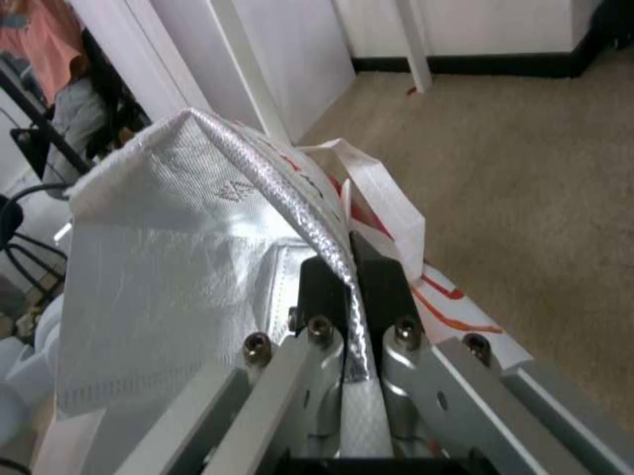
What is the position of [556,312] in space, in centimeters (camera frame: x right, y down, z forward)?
(38.5, 8.7, 50.5)

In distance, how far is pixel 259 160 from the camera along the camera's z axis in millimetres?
126

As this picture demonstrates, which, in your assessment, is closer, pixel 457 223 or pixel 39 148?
pixel 457 223

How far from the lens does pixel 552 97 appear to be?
76.2 cm

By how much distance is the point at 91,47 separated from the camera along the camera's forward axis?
5.632 ft

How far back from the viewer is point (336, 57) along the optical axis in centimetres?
139.1

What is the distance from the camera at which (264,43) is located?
4.042 feet

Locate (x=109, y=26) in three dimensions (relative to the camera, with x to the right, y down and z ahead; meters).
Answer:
(-0.722, -0.564, 1.112)

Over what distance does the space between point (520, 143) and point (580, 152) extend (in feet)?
0.395

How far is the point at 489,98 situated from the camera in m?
0.879

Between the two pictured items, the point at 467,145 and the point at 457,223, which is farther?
the point at 467,145

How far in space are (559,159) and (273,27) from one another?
1013 mm

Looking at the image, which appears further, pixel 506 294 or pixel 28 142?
pixel 28 142

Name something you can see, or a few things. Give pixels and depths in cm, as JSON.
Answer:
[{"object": "white strap", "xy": [389, 204], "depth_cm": 21.0}]

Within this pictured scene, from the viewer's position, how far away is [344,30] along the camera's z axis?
1392 millimetres

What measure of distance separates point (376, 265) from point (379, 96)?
3.967 feet

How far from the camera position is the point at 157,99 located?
121.6 centimetres

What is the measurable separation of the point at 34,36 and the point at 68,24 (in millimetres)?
153
